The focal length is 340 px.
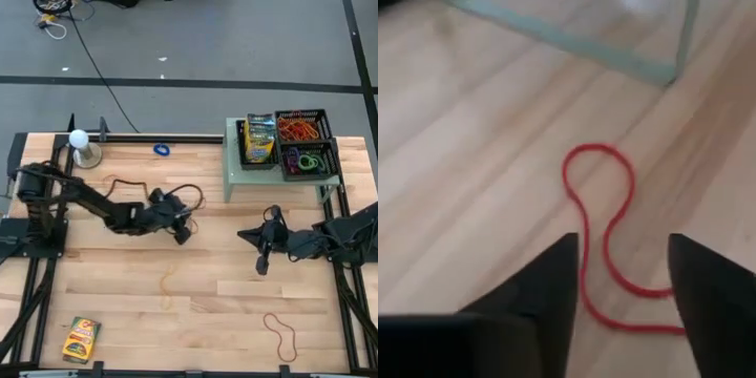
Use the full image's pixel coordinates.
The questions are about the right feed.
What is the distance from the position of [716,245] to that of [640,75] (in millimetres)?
117

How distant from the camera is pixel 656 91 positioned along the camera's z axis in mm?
196

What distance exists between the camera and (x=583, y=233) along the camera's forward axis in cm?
14.5

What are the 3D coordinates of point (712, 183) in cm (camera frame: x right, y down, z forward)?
(6.9, -0.3, 15.5)

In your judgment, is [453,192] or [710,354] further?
[453,192]

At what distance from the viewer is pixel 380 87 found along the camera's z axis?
0.715ft

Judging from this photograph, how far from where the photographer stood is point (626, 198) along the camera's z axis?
154 millimetres

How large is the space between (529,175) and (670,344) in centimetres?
9.6

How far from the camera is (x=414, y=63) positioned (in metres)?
0.231

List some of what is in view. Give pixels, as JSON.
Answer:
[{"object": "red rubber band", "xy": [603, 210]}]

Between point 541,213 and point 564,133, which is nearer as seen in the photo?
point 541,213

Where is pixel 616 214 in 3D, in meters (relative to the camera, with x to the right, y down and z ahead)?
(0.022, 0.011, 0.149)

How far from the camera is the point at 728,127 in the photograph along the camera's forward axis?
17.5 centimetres

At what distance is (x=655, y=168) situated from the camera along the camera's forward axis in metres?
0.163

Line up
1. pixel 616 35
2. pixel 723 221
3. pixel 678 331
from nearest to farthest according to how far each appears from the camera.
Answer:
pixel 678 331
pixel 723 221
pixel 616 35

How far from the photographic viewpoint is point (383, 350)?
37 mm

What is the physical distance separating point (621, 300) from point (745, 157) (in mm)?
95

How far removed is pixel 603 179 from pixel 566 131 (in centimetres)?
3.7
